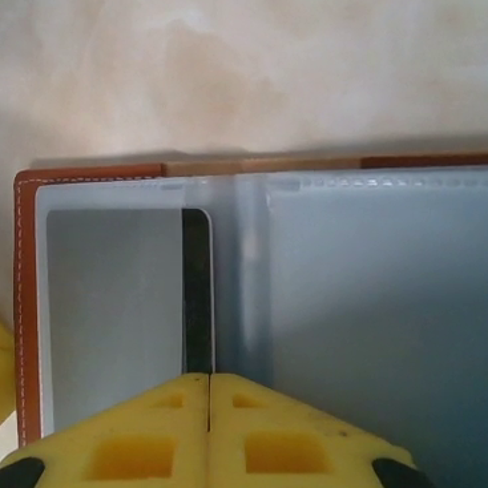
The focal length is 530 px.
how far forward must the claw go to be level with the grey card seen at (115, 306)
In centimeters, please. 2.6 centimeters
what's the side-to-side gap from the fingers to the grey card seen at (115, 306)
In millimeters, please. left: 21 millimeters
